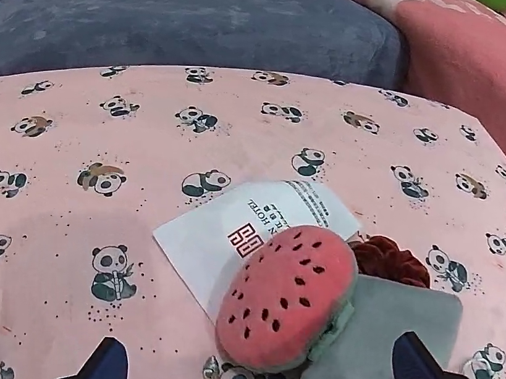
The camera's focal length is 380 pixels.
If the photo were a map with north at the top, would the watermelon plush be south of the grey drawstring pouch?
Answer: No
Suppose the dark red scrunchie gets bumped leftward in the photo. Does that move it toward the centre?
Answer: Yes
If I crop a thin strip at a time from the left side, which of the watermelon plush or the dark red scrunchie stays in the picture longer?
Answer: The dark red scrunchie
Asked which side of the grey drawstring pouch the watermelon plush is on, which answer would be the truth, left or right?
Answer: Left
In a top-bottom mirrored copy of this photo, which side shows the blue cushion at pixel <168, 16>, right or left?
Answer: Left
If you stood beside the camera facing the same way as the lens, which side is the panda-print pink cloth at pixel <8, 215> on, left or right?
Answer: Left
